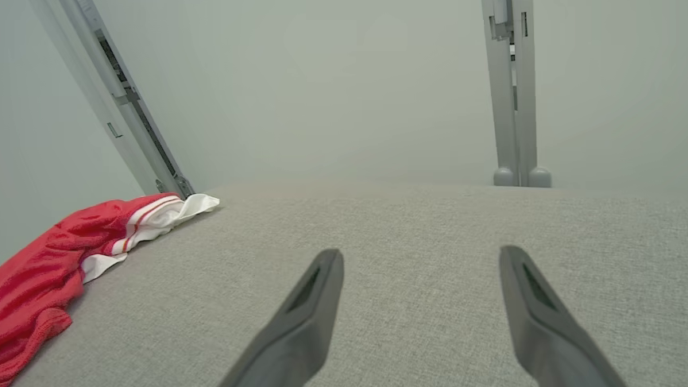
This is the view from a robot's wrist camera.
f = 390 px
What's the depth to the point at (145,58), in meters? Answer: 1.144 m
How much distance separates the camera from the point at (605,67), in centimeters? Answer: 55.8 cm
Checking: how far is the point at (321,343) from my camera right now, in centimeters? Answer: 8.5 cm
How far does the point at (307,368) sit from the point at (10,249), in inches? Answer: 39.8 in
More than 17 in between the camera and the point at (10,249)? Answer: yes
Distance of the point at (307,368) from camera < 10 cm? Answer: yes
